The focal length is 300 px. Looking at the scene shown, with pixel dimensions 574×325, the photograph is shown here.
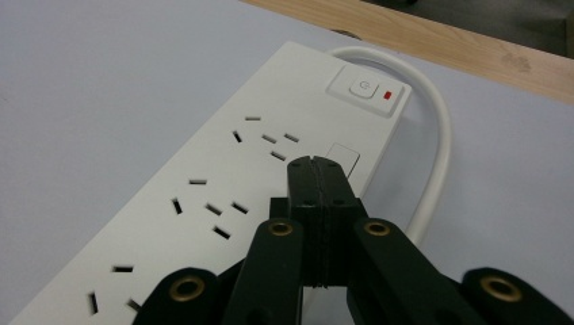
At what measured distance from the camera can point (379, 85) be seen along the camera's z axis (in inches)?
6.56

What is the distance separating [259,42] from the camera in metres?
0.229

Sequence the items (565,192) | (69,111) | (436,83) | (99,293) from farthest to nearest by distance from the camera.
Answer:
(436,83)
(69,111)
(565,192)
(99,293)

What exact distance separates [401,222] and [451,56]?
18.9cm

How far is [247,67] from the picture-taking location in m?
0.212

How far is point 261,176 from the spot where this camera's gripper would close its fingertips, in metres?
0.029

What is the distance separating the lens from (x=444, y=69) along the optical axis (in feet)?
0.711

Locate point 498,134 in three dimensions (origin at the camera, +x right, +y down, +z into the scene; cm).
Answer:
(13.3, -1.7, 18.3)

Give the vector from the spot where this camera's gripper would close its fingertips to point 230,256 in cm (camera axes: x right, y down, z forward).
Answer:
(-3.0, 3.0, 0.1)

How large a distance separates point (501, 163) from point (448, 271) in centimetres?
8.1

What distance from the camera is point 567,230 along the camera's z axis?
14.9cm

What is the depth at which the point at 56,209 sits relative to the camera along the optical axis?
14.7cm

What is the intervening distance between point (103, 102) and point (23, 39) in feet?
0.343

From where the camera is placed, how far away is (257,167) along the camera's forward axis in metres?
0.136

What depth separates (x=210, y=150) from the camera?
0.141 meters

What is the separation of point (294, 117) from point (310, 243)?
0.290ft

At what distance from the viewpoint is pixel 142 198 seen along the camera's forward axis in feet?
0.414

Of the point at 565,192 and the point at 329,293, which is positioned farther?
the point at 565,192

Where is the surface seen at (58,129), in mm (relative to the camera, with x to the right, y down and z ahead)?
(-138, -20, 176)

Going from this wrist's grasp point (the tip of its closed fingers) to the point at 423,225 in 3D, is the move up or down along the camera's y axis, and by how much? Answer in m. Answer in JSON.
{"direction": "down", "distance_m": 0.018}

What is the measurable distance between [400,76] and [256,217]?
0.154 meters

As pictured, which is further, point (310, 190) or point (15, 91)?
point (15, 91)

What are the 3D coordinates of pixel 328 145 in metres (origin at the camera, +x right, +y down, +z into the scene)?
(0.020, -0.008, 0.145)

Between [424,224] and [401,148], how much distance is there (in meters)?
0.071

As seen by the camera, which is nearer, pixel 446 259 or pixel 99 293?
pixel 99 293

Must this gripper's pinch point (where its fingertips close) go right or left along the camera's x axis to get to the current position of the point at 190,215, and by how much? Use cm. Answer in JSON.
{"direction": "left", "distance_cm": 4.9}

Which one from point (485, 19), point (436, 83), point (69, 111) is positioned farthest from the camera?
point (485, 19)
